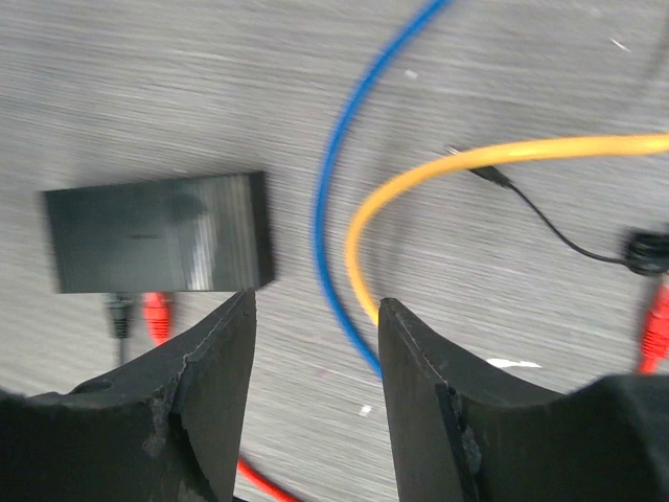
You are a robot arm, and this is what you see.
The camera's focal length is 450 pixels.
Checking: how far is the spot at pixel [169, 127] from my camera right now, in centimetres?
Approx. 27.0 cm.

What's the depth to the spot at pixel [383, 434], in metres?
Approx. 0.277 m.

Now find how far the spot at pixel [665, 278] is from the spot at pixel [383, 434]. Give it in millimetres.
Approx. 174 mm.

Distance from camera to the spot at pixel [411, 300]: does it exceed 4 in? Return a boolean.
True

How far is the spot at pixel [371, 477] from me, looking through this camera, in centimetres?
Approx. 28.4 cm.

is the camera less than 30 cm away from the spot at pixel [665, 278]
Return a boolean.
True

